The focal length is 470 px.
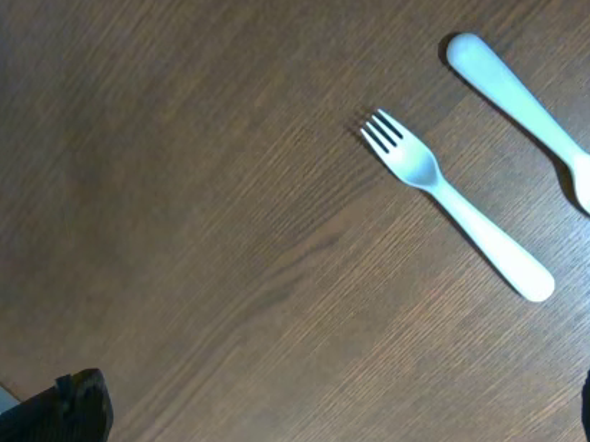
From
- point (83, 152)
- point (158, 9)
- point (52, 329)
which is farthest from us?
point (52, 329)

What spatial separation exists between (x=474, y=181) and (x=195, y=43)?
198mm

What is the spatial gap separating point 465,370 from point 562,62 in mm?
207

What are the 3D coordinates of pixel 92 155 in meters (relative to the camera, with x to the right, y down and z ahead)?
(-0.135, -0.044, 0.326)

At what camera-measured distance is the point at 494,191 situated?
286 mm

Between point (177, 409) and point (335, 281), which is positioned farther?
point (177, 409)

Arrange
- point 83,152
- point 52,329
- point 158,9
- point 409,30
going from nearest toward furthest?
1. point 409,30
2. point 158,9
3. point 83,152
4. point 52,329

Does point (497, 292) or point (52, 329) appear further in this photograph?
point (52, 329)

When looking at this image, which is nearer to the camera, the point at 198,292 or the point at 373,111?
the point at 373,111

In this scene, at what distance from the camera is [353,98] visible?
0.29 m

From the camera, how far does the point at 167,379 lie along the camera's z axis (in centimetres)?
34.3

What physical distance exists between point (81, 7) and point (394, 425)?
35.0 cm

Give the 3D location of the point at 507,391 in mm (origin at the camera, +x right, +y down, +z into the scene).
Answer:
(145, 116, 303)

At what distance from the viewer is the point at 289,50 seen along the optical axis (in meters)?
0.29

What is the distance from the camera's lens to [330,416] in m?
0.33

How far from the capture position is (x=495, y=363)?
0.989 ft

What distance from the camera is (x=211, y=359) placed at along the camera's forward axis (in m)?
0.34

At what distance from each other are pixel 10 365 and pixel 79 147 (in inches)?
6.85

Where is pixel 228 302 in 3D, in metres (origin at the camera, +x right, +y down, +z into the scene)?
(-0.045, 0.056, 0.326)

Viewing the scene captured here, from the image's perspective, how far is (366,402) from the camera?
321 mm

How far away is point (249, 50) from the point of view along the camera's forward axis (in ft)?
0.98

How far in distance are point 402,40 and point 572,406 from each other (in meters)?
0.27

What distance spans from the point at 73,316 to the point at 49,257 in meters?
0.04
